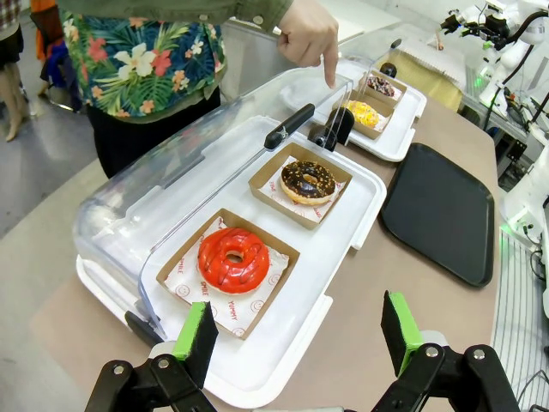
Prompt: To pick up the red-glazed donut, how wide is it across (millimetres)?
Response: I'd put it at 91mm.

